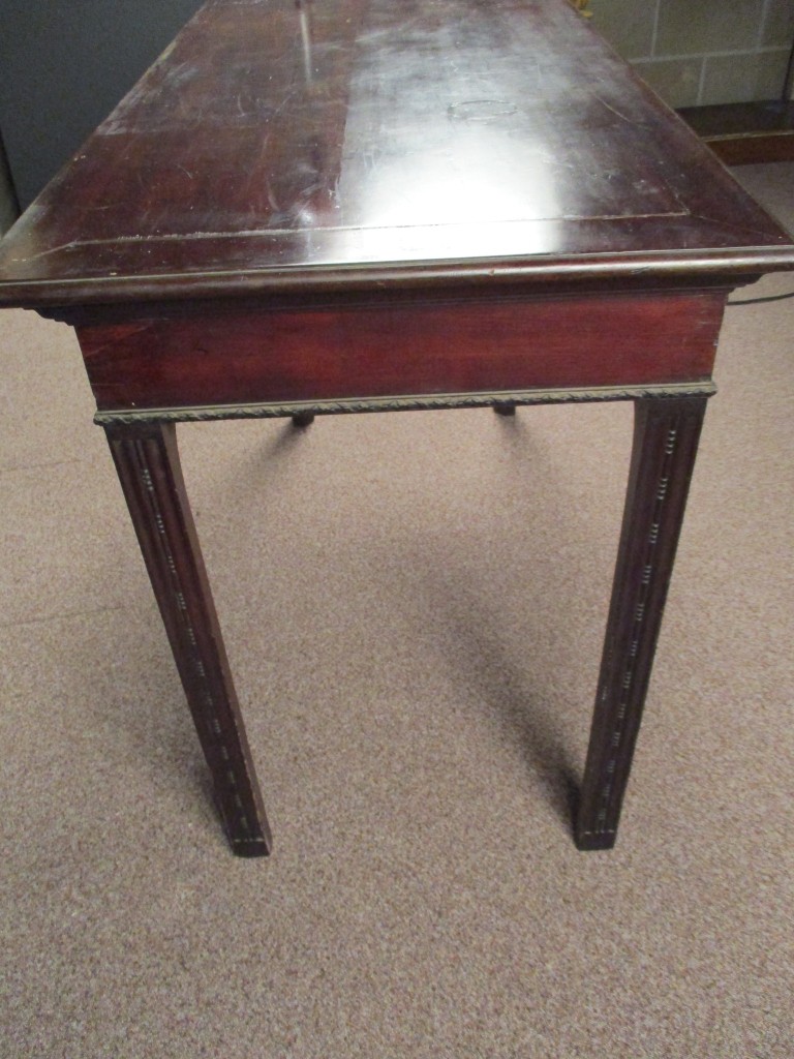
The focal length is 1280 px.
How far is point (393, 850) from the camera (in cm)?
135.7
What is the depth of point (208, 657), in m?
1.215
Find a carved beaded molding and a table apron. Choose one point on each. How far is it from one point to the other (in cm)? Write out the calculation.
Carved beaded molding: at (395, 401), depth ~ 106.0 cm
Table apron: at (405, 355), depth ~ 103.5 cm
Difference across the image ~ 3.6 cm
Depth difference = 106.0 - 103.5 = 2.5 cm
Straight-line distance = sqrt(difference across the image**2 + depth difference**2) = sqrt(3.6**2 + 2.5**2) = 4.4 cm
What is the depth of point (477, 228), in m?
1.019
